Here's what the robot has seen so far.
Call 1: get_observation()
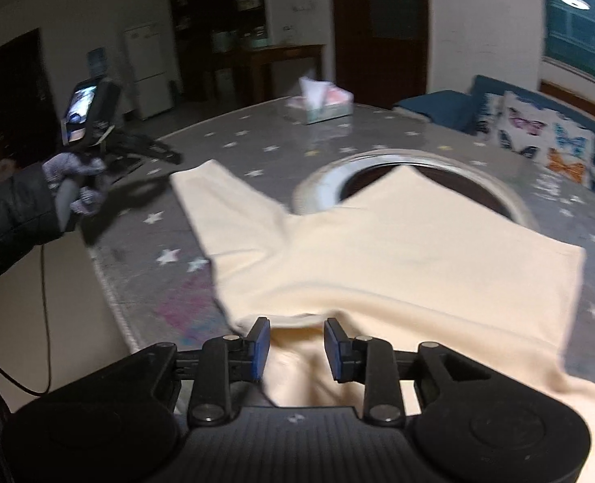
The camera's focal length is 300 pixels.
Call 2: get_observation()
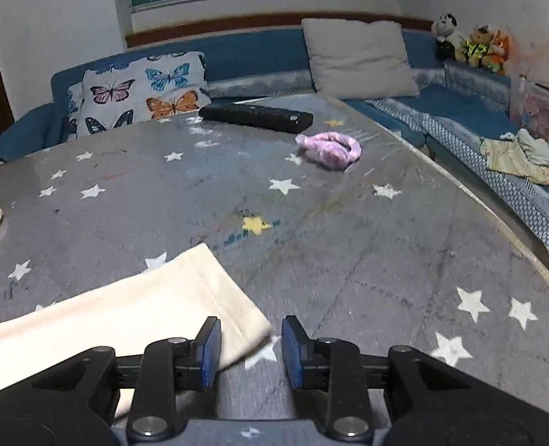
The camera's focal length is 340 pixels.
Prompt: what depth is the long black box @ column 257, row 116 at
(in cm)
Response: 42 cm.

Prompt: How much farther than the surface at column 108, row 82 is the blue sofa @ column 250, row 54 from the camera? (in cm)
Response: 28 cm.

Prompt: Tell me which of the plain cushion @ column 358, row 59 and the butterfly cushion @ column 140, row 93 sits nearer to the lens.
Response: The butterfly cushion.

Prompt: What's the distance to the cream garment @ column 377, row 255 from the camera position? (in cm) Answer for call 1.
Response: 28 cm.

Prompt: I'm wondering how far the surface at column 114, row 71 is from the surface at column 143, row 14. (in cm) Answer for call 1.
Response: 98 cm.

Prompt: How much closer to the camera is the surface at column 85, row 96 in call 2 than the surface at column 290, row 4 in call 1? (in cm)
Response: 84 cm.

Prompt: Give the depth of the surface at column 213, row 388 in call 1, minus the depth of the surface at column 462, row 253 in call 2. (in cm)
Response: -15 cm.

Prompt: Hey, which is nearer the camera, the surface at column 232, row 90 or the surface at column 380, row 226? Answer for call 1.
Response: The surface at column 380, row 226.

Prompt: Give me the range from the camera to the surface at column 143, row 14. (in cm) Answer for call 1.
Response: 303 cm.

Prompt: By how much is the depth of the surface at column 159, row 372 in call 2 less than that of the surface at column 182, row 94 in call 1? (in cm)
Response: 401 cm.

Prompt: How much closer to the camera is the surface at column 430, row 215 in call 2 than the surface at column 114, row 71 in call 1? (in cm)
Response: 298 cm.

